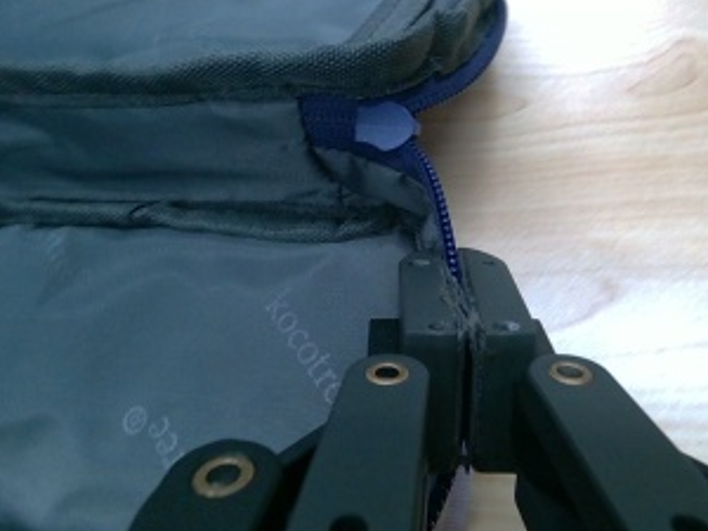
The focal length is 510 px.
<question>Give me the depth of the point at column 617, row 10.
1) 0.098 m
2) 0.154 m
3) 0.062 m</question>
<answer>2)</answer>
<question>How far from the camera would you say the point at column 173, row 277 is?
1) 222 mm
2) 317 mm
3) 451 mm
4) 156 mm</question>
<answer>4)</answer>
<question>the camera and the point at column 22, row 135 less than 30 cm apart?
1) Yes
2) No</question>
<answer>1)</answer>
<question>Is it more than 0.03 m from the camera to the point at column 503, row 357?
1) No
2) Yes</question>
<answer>2)</answer>
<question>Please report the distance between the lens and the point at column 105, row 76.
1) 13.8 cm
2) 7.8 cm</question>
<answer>1)</answer>
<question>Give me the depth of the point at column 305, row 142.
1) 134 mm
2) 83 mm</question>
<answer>1)</answer>
